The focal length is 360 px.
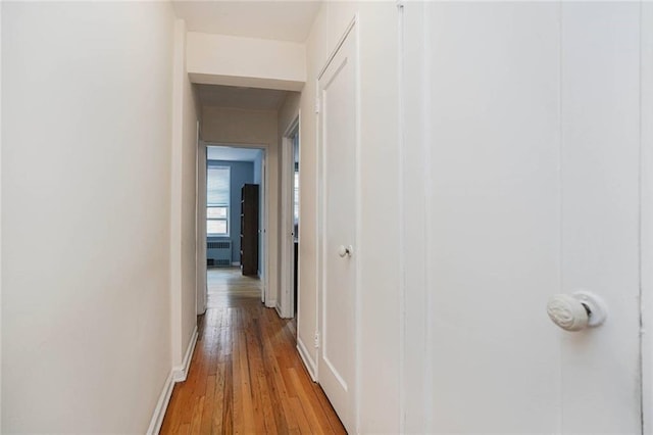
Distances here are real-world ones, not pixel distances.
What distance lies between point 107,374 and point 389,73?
1379 mm

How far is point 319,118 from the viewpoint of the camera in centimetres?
236

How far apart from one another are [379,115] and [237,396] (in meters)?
1.82

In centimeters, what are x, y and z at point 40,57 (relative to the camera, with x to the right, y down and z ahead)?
(-60, -33, 76)

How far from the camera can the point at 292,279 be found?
4082 mm

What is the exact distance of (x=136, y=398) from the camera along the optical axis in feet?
4.75

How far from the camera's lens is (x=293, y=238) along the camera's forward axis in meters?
4.09

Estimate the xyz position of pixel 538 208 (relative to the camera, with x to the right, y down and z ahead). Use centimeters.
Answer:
(40, -2, 68)

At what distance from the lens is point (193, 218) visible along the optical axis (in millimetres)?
3188

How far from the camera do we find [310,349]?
2602 mm

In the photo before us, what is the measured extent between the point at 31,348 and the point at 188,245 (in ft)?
7.22

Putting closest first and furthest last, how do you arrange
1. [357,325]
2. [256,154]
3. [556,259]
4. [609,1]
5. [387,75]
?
[609,1] → [556,259] → [387,75] → [357,325] → [256,154]

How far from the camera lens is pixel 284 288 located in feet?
13.3

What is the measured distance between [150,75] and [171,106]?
0.65 m

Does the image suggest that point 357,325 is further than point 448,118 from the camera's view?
Yes

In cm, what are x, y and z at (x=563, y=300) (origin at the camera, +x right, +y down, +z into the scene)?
(39, 14, 60)

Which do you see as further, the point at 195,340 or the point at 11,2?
the point at 195,340

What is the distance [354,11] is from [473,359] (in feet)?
5.10

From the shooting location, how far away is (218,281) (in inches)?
253

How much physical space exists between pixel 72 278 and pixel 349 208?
117 centimetres

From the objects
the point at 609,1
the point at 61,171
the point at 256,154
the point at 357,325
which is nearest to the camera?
the point at 609,1

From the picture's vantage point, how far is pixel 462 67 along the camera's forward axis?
0.91 m

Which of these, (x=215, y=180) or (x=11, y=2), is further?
(x=215, y=180)
